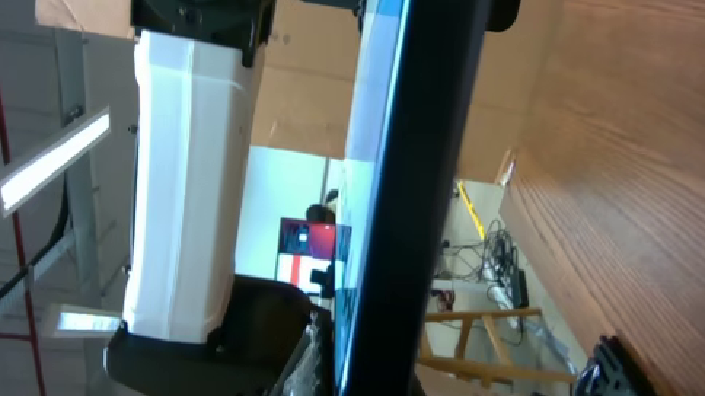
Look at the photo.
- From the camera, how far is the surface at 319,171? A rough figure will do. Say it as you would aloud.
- Three hundred seventy-two centimetres
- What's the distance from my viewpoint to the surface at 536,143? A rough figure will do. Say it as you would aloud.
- Seventy-nine centimetres
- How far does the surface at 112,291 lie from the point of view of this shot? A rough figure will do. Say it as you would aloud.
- Four hundred forty-three centimetres
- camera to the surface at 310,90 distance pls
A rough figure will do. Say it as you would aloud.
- Eighty-two centimetres
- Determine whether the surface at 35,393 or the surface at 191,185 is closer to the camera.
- The surface at 191,185
